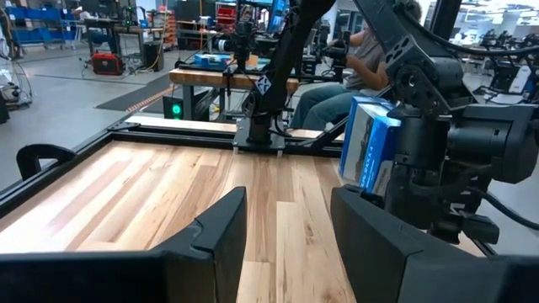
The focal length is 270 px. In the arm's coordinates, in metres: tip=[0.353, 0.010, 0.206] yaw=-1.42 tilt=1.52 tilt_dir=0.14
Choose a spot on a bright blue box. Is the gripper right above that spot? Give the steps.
Bright blue box: pixel (376, 164)
Spot straight below the gripper: below the picture
Gap right in the picture: about 0.159 m
Gap up in the picture: about 0.282 m
Picture right, in the arm's axes = (cos(yaw), sin(yaw)) = (cos(-1.42), sin(-1.42)) = (0.150, -0.989)
Picture up, in the arm's axes = (-sin(yaw), cos(yaw)) = (0.989, 0.150)
Move = gap right * picture right + gap up * picture up = 0.159 * (0.150, -0.989) + 0.282 * (0.989, 0.150) = (0.303, -0.115) m
Goal = tip + move = (0.353, 0.010) + (0.303, -0.115) = (0.656, -0.105) m
Distance to move = sqrt(0.303^2 + (-0.115)^2) = 0.324 m
Lined up (within 0.02 m)? 0.324 >= 0.02, so no
